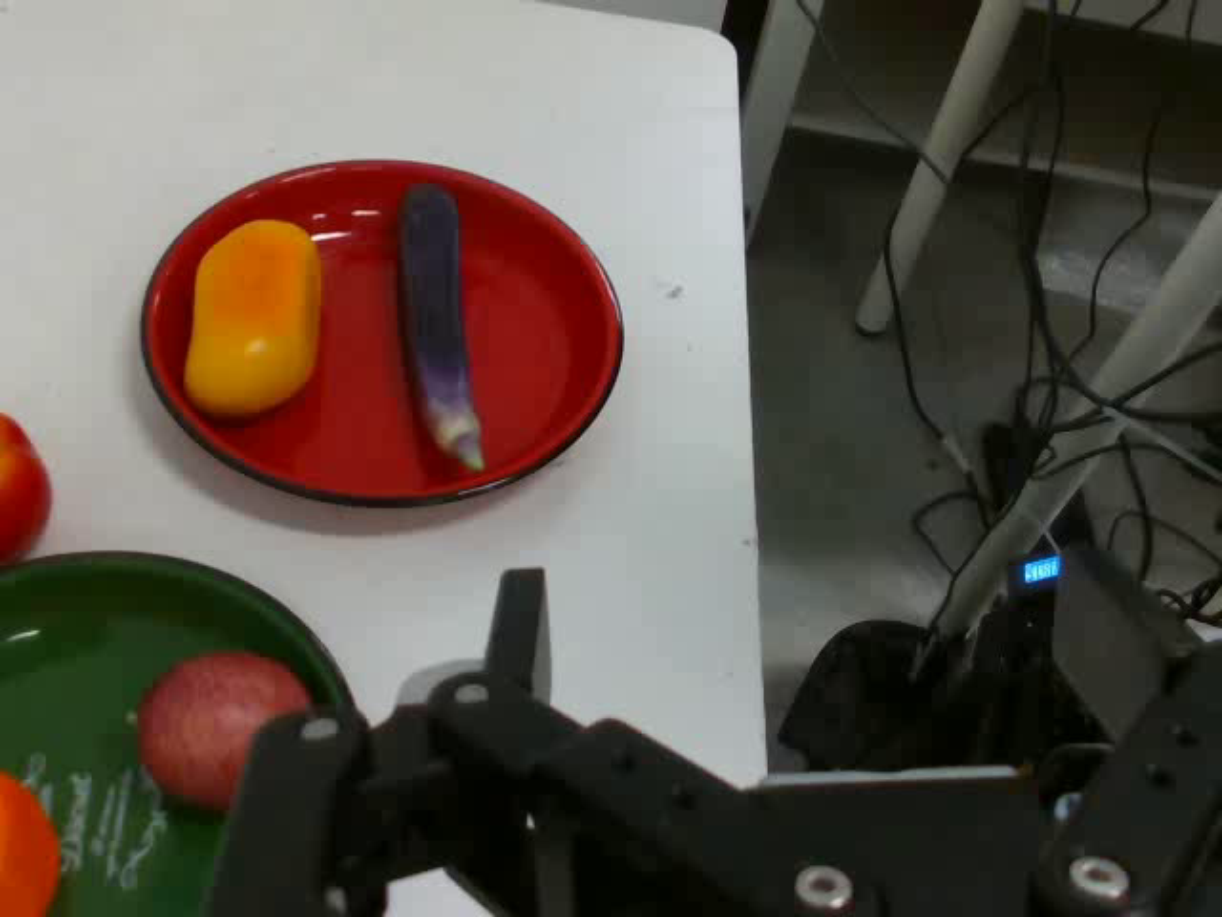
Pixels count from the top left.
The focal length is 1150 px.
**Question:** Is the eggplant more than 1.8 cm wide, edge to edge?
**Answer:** Yes.

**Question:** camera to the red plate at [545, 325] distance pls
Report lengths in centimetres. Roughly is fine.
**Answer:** 65 cm.

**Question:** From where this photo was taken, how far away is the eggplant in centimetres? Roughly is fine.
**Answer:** 60 cm.

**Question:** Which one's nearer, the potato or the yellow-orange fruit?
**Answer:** The potato.

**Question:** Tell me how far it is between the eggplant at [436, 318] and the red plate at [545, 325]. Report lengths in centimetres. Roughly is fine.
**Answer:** 8 cm.

